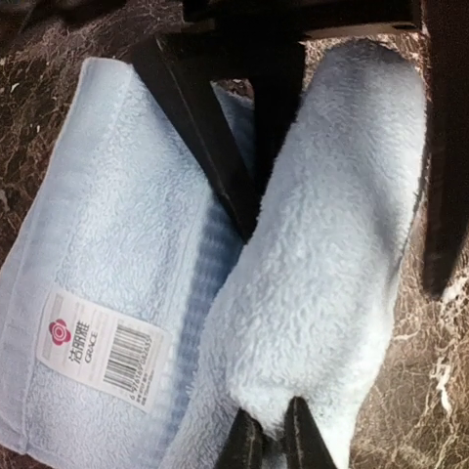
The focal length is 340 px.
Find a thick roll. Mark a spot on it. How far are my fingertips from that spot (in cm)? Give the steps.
Where the fingertips would meet: pixel (274, 413), depth ≈ 9.2 cm
Thick roll: pixel (333, 244), depth ≈ 7.2 cm
Ahead = object depth − fingertip depth = 7.2 − 9.2 = -2.0 cm
Right of the fingertips ≈ 1.2 cm
Down from the fingertips ≈ -5.2 cm
Total distance = √(ahead² + right² + down²) = √((-2.0)² + 1.2² + (-5.2)²) = 5.7 cm
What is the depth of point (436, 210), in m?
0.06
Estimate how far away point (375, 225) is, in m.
0.07
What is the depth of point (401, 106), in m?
0.07
